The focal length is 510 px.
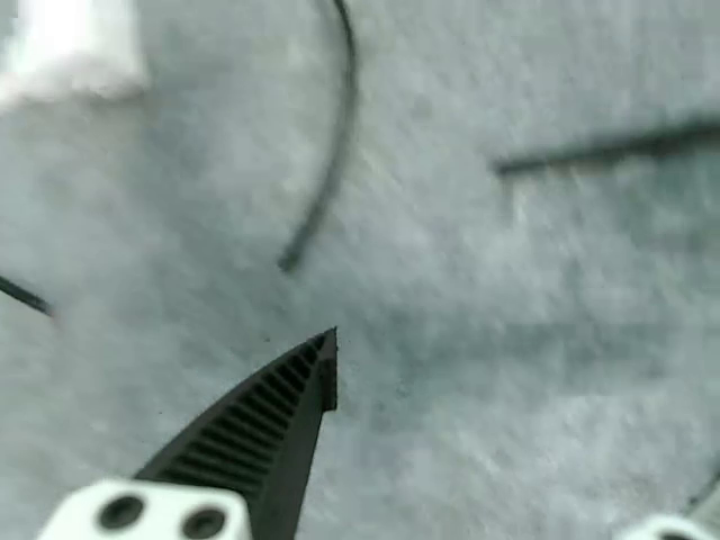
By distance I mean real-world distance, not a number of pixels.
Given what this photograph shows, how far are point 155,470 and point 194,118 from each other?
0.403ft

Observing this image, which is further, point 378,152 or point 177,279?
point 177,279

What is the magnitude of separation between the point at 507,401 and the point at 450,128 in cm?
7.7

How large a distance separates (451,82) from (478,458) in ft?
0.343

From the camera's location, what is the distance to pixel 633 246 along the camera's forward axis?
12.9 cm

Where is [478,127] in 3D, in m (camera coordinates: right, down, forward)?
(0.033, -0.040, 0.141)

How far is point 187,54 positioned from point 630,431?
17.5 cm

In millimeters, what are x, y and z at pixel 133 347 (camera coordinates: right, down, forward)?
(-80, 27, 179)

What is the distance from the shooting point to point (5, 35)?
198 millimetres

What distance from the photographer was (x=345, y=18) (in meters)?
0.153

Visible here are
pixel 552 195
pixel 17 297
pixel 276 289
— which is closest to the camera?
pixel 552 195

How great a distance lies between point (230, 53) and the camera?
166 millimetres

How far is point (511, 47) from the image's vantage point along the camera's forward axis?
0.454 feet

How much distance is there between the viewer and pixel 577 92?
133 millimetres

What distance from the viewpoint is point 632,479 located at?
0.423ft

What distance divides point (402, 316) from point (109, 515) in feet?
0.298

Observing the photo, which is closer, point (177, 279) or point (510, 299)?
point (510, 299)

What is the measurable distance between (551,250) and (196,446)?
0.098 m

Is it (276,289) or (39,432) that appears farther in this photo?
(39,432)

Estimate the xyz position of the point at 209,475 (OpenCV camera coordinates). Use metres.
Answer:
(-0.025, 0.034, 0.085)

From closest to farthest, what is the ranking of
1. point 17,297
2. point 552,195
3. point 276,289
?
point 552,195 → point 276,289 → point 17,297

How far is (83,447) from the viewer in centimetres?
18.6

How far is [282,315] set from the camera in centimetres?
16.0
